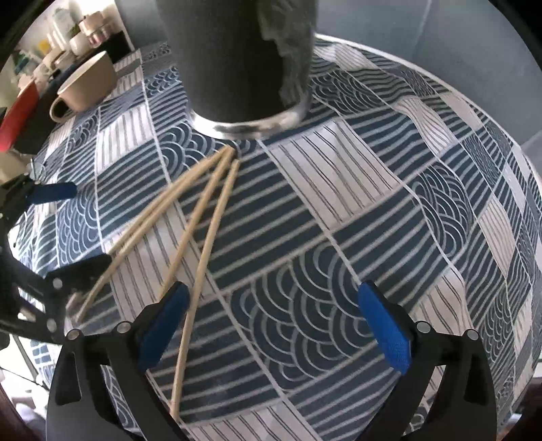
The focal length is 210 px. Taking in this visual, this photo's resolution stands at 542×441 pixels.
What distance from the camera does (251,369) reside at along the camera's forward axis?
9.8 centimetres

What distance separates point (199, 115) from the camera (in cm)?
14.8

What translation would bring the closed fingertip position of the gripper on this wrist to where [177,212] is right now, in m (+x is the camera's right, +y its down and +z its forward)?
(-0.064, -0.045, 0.002)

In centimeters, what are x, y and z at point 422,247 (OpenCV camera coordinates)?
(10.8, 1.6, 11.8)

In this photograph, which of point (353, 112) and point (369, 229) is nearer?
point (369, 229)

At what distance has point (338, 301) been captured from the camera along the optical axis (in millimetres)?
110

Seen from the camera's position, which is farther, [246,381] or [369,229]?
[369,229]

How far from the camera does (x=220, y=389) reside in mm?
93

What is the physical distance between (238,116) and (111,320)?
176mm

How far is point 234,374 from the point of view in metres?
0.097

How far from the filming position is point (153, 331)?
6.7 cm

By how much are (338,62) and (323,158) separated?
17.6 centimetres

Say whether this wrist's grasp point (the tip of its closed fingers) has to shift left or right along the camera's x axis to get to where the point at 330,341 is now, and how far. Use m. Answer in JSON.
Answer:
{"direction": "right", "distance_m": 0.033}

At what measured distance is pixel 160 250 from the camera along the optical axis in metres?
0.122

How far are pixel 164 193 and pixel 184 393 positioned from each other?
137 mm

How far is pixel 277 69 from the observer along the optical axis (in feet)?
0.339

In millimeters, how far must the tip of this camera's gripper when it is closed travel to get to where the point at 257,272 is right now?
18

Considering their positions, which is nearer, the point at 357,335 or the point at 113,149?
the point at 357,335

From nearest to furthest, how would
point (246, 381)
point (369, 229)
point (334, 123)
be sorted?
point (246, 381), point (369, 229), point (334, 123)

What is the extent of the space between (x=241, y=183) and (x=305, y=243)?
0.057 m

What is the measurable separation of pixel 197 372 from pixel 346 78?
29.9 cm

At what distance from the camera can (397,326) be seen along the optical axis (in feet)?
0.215

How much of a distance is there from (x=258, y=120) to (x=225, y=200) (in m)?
0.067

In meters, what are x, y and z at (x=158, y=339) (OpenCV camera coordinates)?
(-0.047, 0.048, 0.069)

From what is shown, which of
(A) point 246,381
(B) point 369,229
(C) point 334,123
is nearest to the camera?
(A) point 246,381

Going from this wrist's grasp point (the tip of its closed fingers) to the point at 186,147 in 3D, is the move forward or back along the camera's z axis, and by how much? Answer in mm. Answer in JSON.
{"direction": "forward", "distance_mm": 21}

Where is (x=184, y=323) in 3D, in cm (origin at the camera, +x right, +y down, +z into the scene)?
(-5.1, 5.8, 10.7)
